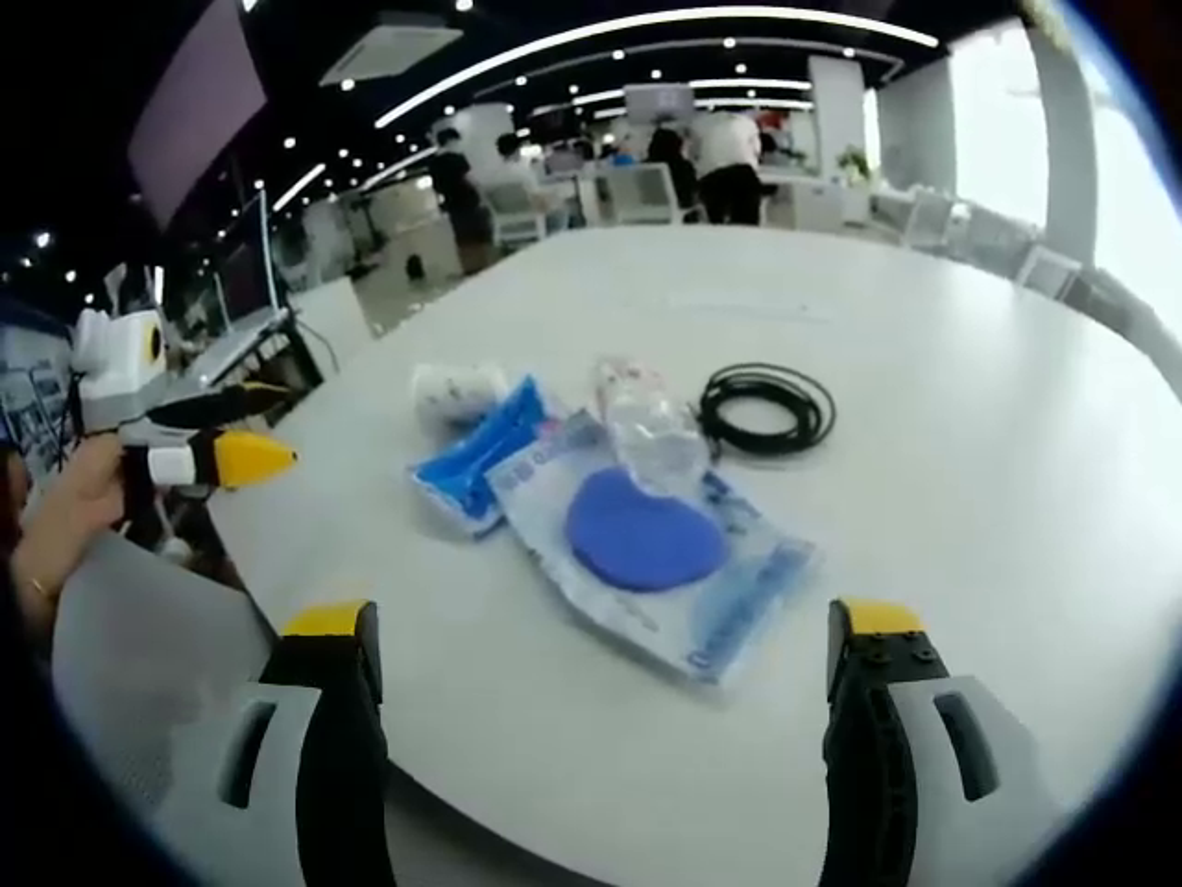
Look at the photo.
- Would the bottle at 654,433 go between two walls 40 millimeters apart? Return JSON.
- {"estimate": false}
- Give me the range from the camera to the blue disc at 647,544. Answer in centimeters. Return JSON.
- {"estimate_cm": 23}
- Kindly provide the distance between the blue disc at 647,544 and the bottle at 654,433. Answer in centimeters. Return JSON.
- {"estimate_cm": 7}
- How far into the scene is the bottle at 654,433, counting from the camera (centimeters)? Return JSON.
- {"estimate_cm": 25}
